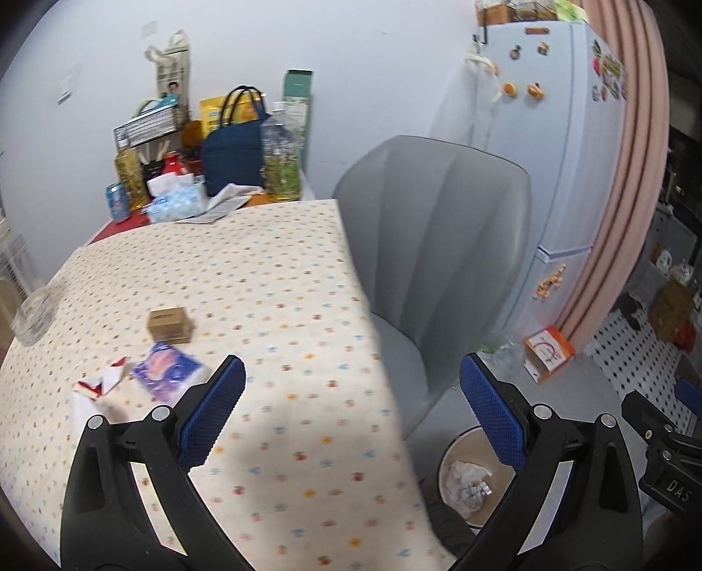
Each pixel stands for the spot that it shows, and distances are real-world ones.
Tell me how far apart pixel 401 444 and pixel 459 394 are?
93.1 centimetres

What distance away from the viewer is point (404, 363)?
1.948 ft

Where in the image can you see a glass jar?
[35,310]

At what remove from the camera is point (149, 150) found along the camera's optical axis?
0.63 metres

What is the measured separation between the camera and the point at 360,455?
17.3cm

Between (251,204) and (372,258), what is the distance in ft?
1.06

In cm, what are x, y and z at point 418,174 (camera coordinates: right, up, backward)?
(15.3, 24.0, -56.4)

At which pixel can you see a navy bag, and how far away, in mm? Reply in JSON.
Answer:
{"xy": [233, 158], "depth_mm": 568}

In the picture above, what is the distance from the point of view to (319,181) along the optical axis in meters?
0.99

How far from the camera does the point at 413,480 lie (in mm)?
159

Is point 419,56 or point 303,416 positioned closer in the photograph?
point 303,416

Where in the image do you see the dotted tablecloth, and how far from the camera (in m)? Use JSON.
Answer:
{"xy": [272, 281], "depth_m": 0.344}

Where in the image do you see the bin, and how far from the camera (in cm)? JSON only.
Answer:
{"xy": [467, 481], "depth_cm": 52.0}

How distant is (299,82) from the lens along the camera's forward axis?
70.0 cm

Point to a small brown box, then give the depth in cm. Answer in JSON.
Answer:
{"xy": [169, 324], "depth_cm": 23.2}

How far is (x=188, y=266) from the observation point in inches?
14.49

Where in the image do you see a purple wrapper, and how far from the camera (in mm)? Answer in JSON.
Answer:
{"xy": [165, 371], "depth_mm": 196}

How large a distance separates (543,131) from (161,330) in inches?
42.37

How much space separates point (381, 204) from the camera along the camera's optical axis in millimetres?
621

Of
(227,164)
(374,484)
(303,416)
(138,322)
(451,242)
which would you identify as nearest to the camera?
(374,484)

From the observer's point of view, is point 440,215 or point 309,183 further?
point 309,183

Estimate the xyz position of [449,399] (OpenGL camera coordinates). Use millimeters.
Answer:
(394, -468, -949)

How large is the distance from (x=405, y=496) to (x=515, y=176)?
0.50 meters
